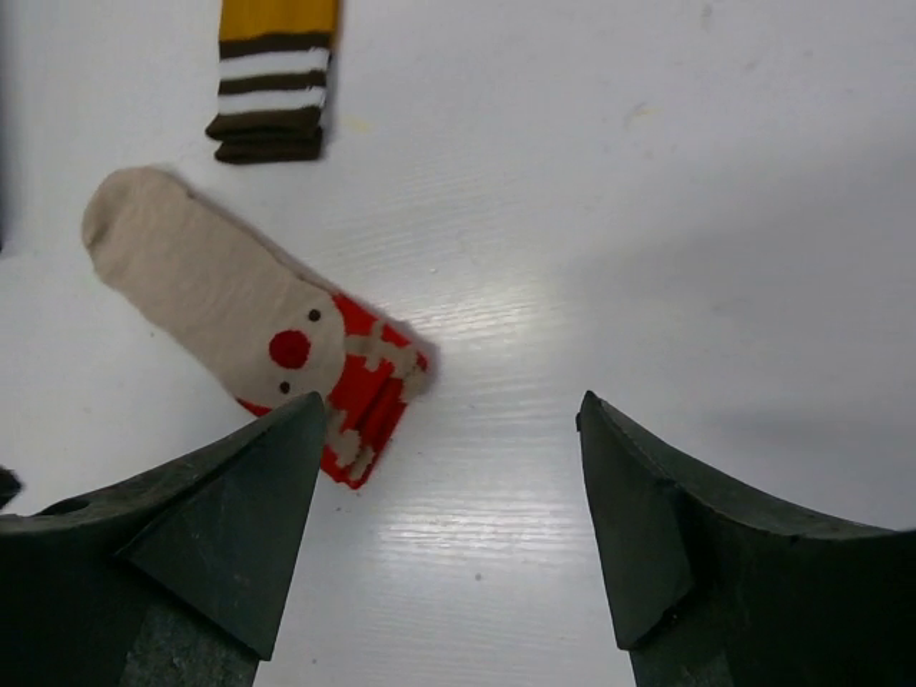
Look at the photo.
Prompt: For the longest reach from an image edge to the beige sock near 278,337, should the arm enter from the right or left edge?
Response: right

Prompt: In a y-up frame laid over the photo, is the y component of the offset vector from the beige sock near 278,337 toward the striped cuff positive or negative?
Response: positive

Prompt: If the gripper's shell got scuffed by the striped cuff, which side, left or right in the camera's view, would the scuff least likely be on?
Response: right

